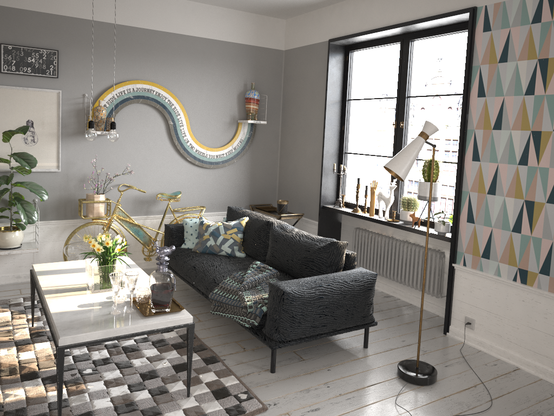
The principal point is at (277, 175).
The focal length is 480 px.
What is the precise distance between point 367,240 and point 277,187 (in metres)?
1.54

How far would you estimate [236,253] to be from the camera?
4464mm

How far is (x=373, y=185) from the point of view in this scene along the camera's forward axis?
4.81 metres

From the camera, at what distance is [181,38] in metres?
5.33

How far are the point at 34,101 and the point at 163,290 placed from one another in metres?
2.86

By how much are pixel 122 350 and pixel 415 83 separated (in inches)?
1736

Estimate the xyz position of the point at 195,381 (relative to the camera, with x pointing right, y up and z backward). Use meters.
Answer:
(-0.51, -1.28, -2.98)

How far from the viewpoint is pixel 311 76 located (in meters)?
5.56

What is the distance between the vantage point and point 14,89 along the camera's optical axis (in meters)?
4.51

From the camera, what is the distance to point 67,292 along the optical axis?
3035mm

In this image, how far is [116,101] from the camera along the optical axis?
500 cm

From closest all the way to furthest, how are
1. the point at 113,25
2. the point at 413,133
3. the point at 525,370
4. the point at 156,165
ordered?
the point at 525,370, the point at 113,25, the point at 156,165, the point at 413,133

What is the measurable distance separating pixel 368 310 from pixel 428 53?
43066 mm

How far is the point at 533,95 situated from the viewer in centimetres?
334

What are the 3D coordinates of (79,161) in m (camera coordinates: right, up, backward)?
(-2.02, 0.14, -4.90)

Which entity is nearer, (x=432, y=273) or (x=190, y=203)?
(x=432, y=273)

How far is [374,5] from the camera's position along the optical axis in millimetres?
4667

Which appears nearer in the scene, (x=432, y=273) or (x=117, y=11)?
(x=432, y=273)

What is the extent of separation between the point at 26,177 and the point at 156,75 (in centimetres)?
167

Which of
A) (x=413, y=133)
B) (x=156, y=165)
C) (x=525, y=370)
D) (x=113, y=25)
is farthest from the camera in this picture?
(x=413, y=133)

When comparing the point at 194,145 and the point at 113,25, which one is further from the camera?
the point at 194,145

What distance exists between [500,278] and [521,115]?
1.19 metres

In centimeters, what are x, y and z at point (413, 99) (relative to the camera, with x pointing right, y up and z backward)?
(1261, 702, -4437)
